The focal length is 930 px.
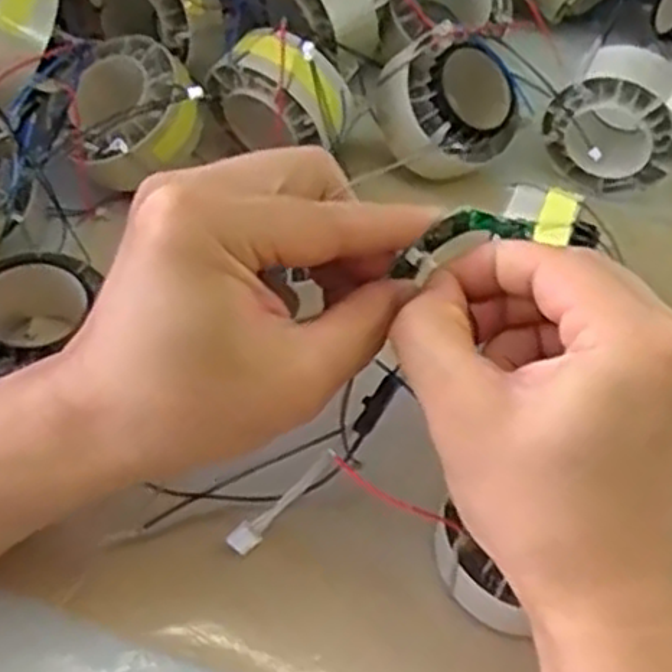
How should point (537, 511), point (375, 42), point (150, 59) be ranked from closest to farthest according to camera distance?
1. point (537, 511)
2. point (150, 59)
3. point (375, 42)

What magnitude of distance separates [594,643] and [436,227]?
0.456 feet

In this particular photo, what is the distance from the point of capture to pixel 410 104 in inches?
16.69

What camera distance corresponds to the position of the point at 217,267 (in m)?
0.265

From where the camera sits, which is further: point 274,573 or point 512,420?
point 274,573

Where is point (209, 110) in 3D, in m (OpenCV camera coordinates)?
(-0.060, -0.108, 0.444)

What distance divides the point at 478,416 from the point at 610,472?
0.132 ft

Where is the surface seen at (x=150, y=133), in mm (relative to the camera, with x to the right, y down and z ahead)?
(-82, -89, 410)

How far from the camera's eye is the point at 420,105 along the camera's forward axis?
423 millimetres

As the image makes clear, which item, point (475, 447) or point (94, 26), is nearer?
point (475, 447)

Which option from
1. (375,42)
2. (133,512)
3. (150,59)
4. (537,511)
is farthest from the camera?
(375,42)

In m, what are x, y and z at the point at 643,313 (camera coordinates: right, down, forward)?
(0.086, -0.006, 0.259)

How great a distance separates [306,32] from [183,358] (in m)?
0.246

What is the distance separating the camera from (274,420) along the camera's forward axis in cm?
27.7

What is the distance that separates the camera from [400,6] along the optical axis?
47.3cm

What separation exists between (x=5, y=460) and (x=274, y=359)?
85 millimetres

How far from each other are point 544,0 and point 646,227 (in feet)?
0.490

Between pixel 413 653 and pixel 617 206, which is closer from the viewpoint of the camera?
pixel 413 653

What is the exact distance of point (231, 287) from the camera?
26.7cm

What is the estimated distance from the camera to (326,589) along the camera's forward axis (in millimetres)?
366

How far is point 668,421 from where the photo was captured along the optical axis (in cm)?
25.1

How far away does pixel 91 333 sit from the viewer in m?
0.282

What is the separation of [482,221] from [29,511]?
0.577 feet
